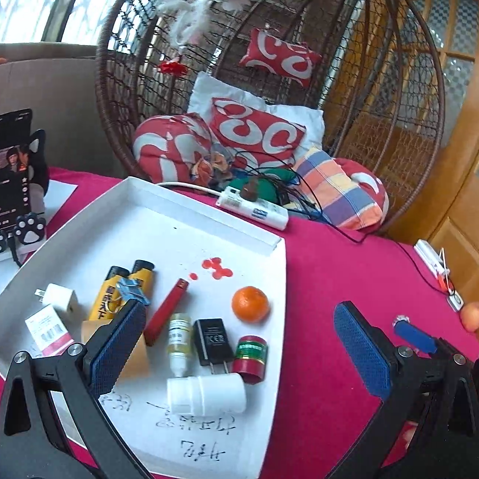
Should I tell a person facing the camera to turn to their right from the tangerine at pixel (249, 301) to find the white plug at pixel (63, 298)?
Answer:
yes
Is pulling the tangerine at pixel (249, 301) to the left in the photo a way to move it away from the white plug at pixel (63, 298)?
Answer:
no
